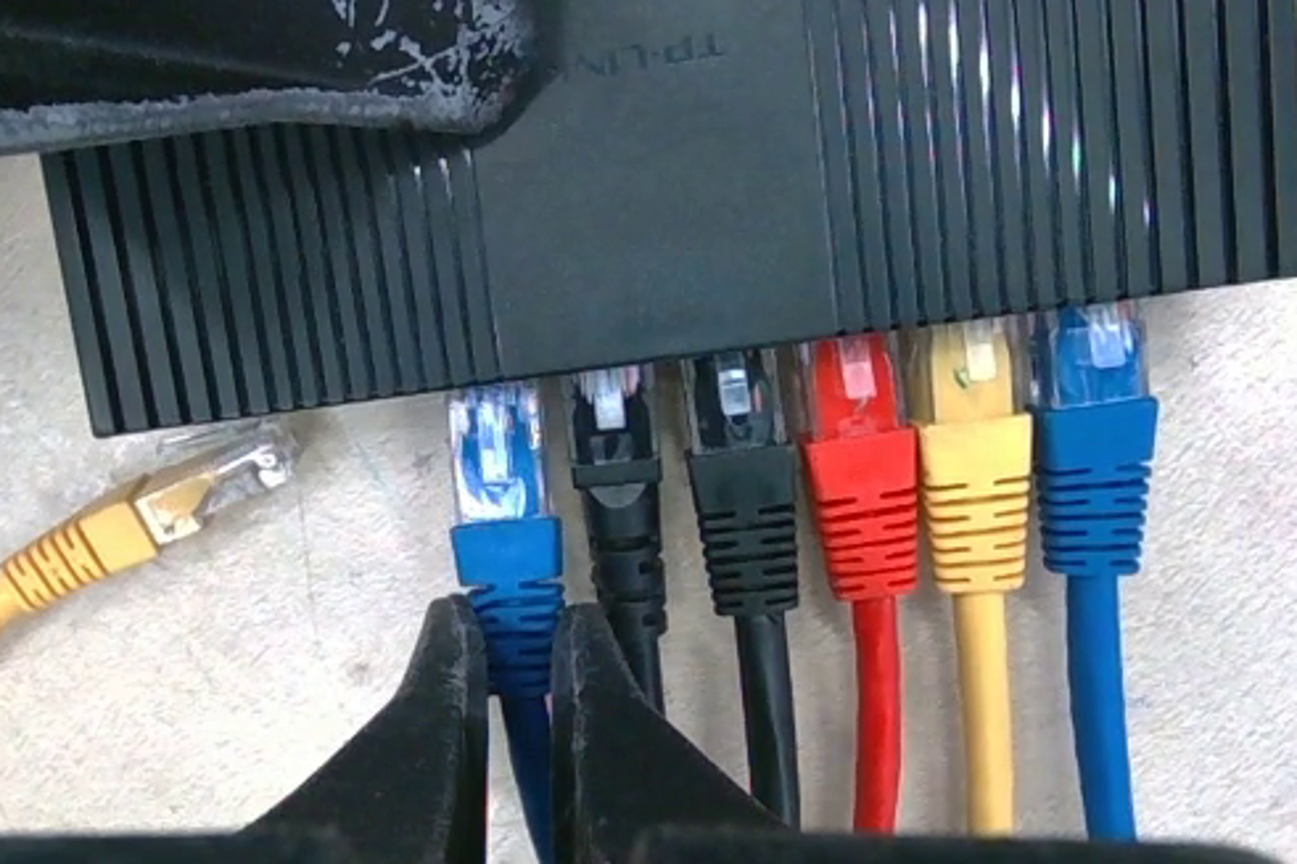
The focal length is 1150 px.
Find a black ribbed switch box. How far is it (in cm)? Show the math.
Pixel: (915, 99)
Edge pixels: (49, 179), (1295, 12)
Size in pixels = sqrt((1295 - 49)^2 + (179 - 12)^2) = 1257 px
Physical size ≈ 13.6 cm
Distance = focal length * physical size / size in pixels = 1150 * 13.6 / 1257 = 12.4 cm
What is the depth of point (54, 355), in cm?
16.5
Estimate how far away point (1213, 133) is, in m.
0.121
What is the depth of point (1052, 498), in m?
0.138
